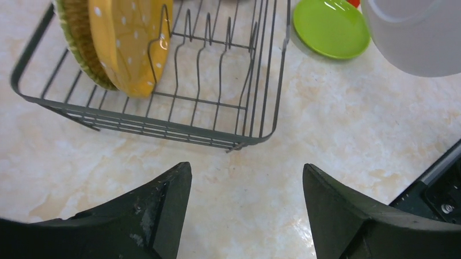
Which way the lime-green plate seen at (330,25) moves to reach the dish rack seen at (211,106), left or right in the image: left.
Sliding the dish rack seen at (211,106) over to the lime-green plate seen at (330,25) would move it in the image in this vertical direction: up.
